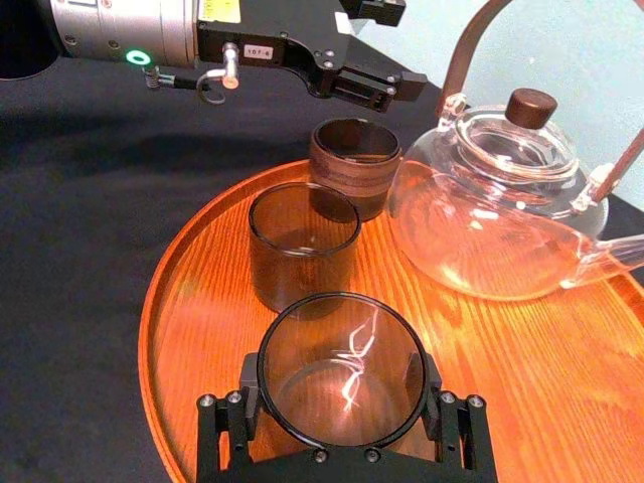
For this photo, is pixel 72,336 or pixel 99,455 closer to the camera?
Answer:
pixel 99,455
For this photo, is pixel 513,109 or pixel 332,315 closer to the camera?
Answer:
pixel 332,315
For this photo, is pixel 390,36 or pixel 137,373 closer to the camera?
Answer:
pixel 137,373
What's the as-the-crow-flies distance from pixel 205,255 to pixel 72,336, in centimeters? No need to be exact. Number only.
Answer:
9
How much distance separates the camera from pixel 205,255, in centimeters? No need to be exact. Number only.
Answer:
28
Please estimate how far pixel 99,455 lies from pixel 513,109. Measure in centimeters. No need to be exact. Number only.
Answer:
29
